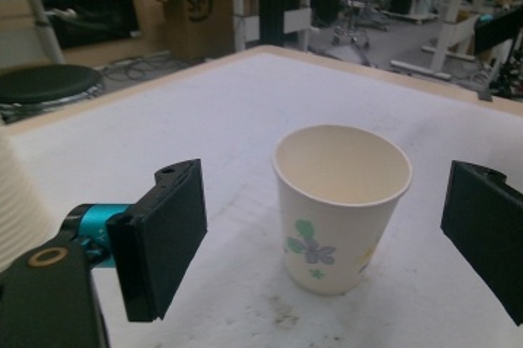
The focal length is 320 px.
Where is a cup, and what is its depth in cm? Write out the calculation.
Pixel: (341, 168)
Edge pixels: (288, 273), (361, 130)
Size in the image = √((361 − 288)² + (273 − 130)²) = 161 px
Real size ≈ 9.7 cm
Distance from the camera = focal length × real size ÷ size in the image = 320 × 9.7 ÷ 161 = 19.3 cm
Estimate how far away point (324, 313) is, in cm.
17.9
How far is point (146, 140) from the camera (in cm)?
31.8
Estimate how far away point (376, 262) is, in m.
0.210
